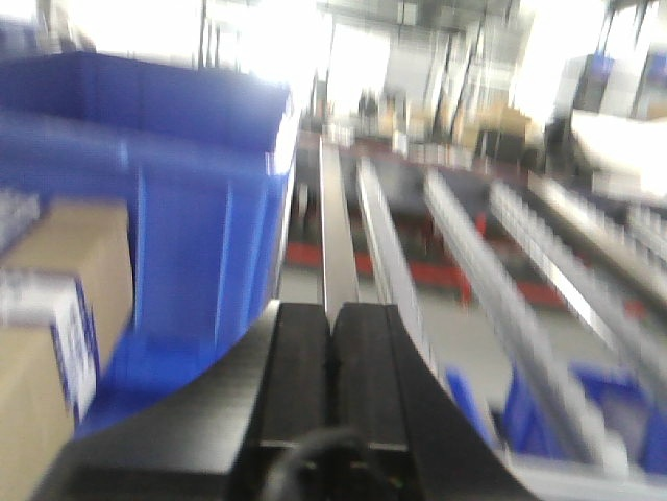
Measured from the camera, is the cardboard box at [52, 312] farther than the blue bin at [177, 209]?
No
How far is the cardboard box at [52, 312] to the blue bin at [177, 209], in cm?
Around 10.8cm.
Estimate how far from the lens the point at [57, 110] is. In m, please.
Its depth is about 0.723m.
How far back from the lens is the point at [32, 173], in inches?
Maybe 13.8in.
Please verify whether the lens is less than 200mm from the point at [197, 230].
No
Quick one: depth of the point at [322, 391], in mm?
I'd say 87mm.
